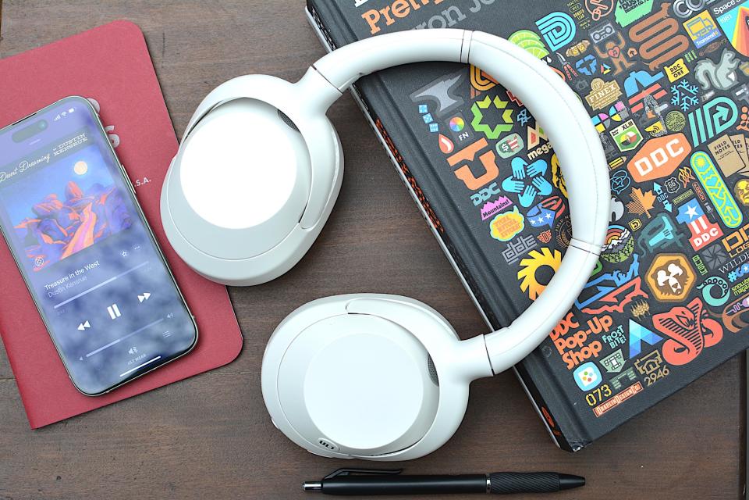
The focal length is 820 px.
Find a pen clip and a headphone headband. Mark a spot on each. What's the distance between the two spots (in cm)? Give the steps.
Pen clip: at (363, 472), depth ≈ 44.2 cm
Headphone headband: at (559, 133), depth ≈ 37.9 cm
Difference in the image plane ≈ 19.6 cm
Depth difference = 44.2 - 37.9 = 6.3 cm
Straight-line distance = sqrt(difference in the image plane^2 + depth difference^2) = sqrt(19.6^2 + 6.3^2) = 20.6 cm
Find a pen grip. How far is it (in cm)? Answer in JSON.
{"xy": [523, 482], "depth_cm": 43.3}
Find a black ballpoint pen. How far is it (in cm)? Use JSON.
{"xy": [441, 483], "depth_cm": 43.4}
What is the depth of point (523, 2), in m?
0.399
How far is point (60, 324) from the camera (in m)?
0.446
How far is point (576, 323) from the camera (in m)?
0.397
